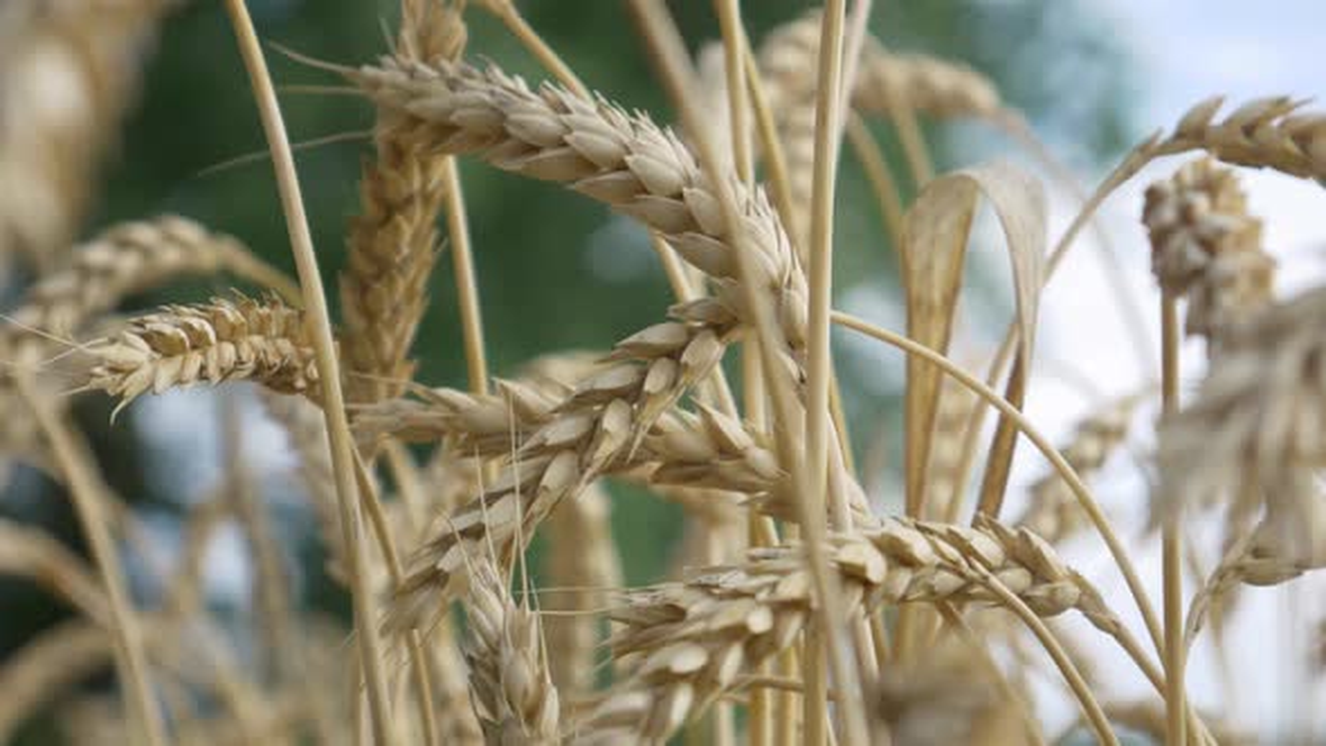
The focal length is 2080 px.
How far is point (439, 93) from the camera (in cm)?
36.5
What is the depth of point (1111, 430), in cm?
52.7
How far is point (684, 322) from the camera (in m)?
0.34
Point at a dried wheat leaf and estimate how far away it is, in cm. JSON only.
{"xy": [942, 288], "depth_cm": 41.0}
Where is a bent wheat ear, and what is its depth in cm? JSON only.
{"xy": [596, 167], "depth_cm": 34.7}
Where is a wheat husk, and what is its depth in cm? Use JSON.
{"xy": [207, 349], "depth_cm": 34.4}
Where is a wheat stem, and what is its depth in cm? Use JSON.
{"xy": [1037, 441], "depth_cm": 37.4}
